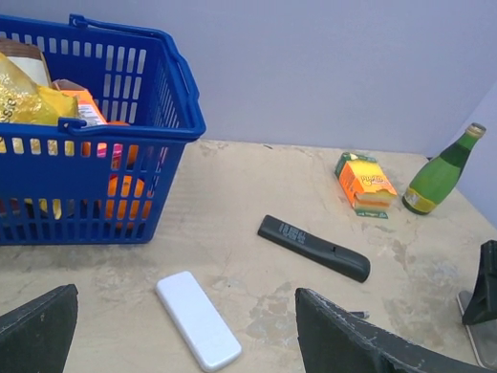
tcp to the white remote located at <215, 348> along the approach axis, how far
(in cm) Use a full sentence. Along the gripper's pointing direction, the white remote located at <215, 348> lies ahead of the fingertips by 10.7 centimetres.
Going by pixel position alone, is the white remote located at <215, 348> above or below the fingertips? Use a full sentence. In the shot, the white remote located at <215, 348> is below the fingertips.
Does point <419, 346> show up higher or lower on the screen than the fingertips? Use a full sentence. Point <419, 346> is lower in the camera image.
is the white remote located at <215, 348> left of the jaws nope
